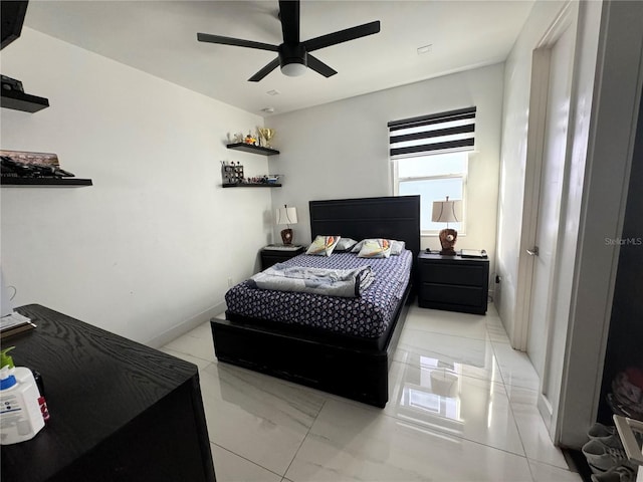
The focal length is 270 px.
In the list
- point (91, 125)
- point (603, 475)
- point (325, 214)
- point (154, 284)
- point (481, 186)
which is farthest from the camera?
point (325, 214)

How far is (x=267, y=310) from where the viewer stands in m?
2.11

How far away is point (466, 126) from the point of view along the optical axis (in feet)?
9.91

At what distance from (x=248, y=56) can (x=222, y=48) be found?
23cm

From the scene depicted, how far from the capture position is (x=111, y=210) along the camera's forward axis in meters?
2.29

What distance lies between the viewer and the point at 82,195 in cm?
211

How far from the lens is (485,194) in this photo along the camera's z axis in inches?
123

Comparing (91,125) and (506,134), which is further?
(506,134)

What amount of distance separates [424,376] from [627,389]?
1.07m

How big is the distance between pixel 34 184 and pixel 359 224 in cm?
305

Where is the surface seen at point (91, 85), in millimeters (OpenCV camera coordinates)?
(-1803, -1219, 2145)

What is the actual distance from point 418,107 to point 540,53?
1.41 metres

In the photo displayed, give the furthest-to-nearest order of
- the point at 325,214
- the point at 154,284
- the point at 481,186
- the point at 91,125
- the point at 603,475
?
1. the point at 325,214
2. the point at 481,186
3. the point at 154,284
4. the point at 91,125
5. the point at 603,475

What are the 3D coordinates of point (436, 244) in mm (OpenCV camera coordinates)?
(1450, 44, 3443)

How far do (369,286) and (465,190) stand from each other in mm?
1972

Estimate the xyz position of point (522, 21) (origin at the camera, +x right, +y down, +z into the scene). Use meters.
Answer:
(1.56, -1.70, 2.11)

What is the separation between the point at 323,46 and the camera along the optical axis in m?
1.78

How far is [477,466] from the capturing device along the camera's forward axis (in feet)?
4.52

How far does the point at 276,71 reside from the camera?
2643 mm

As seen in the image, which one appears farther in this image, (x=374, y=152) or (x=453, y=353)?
(x=374, y=152)

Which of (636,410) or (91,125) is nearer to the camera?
(636,410)

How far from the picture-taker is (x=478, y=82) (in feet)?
9.70

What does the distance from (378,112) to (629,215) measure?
9.12 feet
